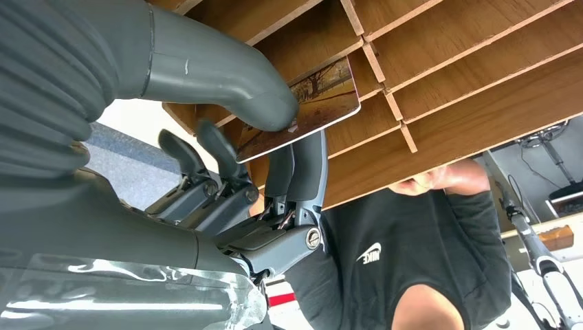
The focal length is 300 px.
> Say the depth of point (364, 106). Give it in centimeters. Leave out the unit.
17.4
> Say the depth of point (447, 206). Give it in centimeters. Leave out the unit.
80.2
> Say the depth of point (321, 71). Give it in centimeters. Leave out the unit.
13.8
> Say the depth of point (304, 28). Give it in centimeters. Leave out the unit.
14.9
